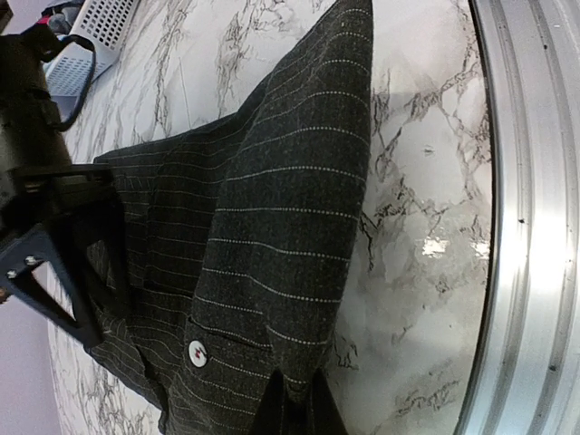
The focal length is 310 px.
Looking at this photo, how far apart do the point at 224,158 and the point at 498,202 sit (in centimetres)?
17.9

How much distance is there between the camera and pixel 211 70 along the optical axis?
0.861 ft

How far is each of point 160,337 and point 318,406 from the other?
0.21 meters

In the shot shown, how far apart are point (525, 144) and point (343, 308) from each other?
0.461ft

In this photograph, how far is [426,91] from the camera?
16.0 centimetres

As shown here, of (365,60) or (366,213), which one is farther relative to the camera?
(366,213)

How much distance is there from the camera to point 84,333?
0.14 meters

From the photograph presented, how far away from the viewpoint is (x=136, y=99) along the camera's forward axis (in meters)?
0.34

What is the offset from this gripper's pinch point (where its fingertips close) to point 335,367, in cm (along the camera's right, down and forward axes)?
(2.3, 3.5, 7.9)

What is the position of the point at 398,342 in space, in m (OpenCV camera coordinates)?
(0.057, 0.066, 0.155)

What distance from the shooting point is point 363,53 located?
0.10 m

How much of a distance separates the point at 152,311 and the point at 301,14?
0.935ft

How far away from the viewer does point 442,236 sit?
0.15 metres

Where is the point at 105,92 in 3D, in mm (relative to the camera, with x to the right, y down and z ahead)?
(-314, -216, 407)

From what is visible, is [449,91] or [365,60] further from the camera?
[449,91]

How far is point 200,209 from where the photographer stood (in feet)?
0.71

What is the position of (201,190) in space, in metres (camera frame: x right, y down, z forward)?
(-0.070, -0.024, 0.219)

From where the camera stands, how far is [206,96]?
260 millimetres

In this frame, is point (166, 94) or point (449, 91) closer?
point (449, 91)

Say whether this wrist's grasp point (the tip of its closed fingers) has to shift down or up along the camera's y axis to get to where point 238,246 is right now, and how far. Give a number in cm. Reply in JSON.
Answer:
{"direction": "up", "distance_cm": 4.2}

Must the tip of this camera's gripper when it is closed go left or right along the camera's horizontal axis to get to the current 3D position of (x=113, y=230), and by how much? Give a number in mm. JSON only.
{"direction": "left", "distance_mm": 124}

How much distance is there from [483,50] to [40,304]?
0.30m

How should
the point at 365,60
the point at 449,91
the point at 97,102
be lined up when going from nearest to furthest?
the point at 365,60
the point at 449,91
the point at 97,102

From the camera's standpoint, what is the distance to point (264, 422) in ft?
0.20

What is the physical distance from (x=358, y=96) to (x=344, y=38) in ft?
0.08

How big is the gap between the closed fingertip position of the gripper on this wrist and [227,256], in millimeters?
76

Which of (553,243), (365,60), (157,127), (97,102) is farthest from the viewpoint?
(97,102)
